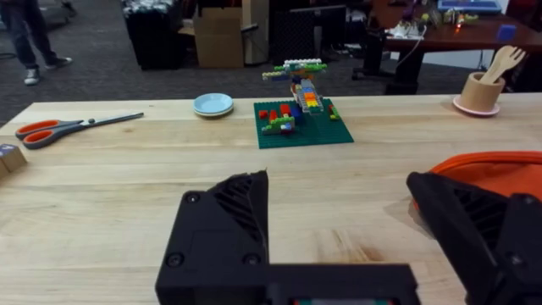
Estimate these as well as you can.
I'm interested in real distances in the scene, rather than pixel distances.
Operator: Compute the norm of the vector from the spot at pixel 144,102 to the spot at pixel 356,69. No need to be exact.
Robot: Estimated: 9 ft.
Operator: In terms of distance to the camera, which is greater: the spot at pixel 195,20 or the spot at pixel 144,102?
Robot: The farther one is the spot at pixel 195,20.
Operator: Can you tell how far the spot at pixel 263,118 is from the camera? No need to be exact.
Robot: 2 ft.
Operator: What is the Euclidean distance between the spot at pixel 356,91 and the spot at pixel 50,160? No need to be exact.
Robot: I'd say 8 ft.
